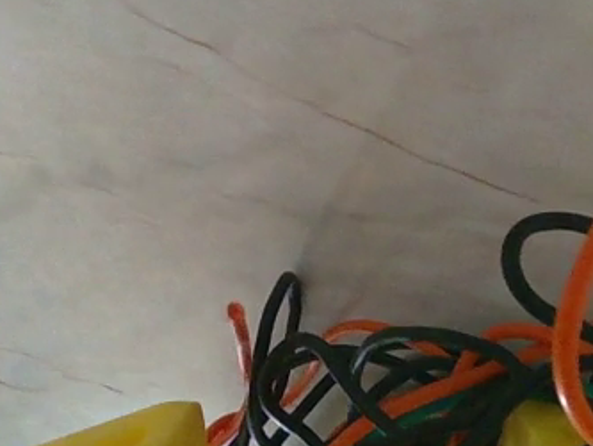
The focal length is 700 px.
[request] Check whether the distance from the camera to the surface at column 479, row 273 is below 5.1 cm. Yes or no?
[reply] no
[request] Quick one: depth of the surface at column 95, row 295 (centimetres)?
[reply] 12.3 cm, roughly.
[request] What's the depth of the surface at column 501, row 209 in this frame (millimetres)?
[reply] About 87 mm from the camera.
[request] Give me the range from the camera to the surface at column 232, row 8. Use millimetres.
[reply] Close to 84 mm.
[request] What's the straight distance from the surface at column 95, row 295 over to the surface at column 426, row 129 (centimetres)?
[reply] They're about 6.7 cm apart.
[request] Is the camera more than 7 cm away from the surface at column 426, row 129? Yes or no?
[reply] yes
